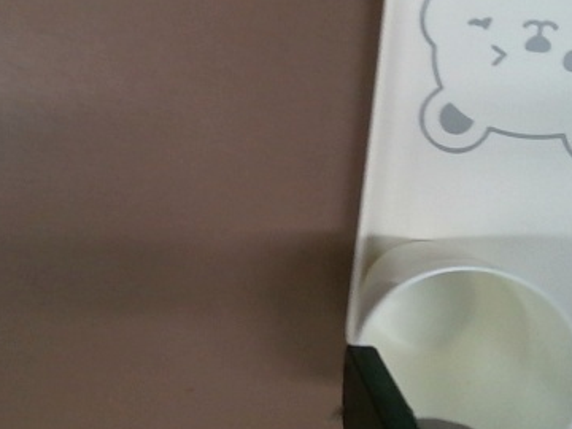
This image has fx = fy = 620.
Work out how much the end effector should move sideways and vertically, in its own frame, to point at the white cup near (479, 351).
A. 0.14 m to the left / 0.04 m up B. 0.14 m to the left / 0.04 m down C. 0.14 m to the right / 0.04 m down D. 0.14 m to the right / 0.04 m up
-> C.
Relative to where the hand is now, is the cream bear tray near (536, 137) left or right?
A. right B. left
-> A.
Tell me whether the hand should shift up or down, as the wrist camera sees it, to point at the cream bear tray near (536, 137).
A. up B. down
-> A.
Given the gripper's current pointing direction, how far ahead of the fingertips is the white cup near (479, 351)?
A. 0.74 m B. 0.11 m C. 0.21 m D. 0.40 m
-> B.
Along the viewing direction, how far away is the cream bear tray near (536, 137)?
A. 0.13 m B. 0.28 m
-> B.
